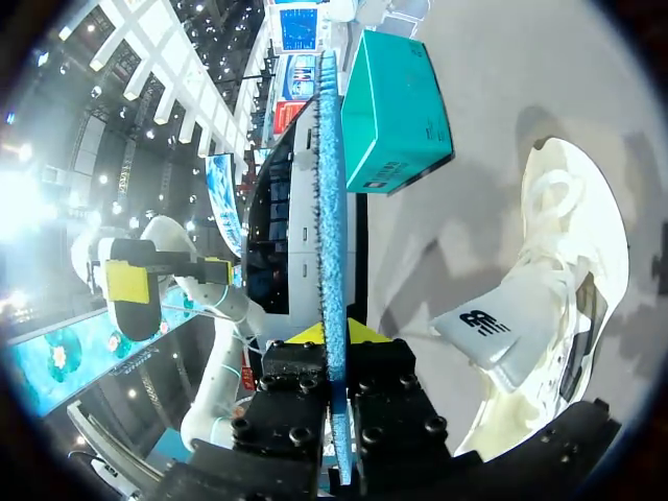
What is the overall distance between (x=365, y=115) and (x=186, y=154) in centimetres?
704.5

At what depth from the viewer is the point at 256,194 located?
257.6cm

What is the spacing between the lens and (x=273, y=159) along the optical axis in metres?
2.600

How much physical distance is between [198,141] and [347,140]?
7514mm

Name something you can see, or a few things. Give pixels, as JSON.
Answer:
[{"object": "shoe", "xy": [569, 262]}]

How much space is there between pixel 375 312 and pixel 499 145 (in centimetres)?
73.7

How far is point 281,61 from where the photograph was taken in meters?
5.855

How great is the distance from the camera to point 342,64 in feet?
14.711

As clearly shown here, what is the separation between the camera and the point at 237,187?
6.376 metres

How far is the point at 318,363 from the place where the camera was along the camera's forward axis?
7.6cm

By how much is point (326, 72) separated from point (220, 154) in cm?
776.8

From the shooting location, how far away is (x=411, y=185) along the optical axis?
498 mm

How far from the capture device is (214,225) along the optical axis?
6.536 metres

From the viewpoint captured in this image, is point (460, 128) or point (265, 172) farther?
point (265, 172)

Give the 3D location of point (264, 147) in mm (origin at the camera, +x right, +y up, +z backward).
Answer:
(-2399, 3006, -6465)

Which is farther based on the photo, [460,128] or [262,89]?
[262,89]

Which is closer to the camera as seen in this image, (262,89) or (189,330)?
(189,330)

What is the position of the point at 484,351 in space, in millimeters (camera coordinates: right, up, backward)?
(58, -44, -66)
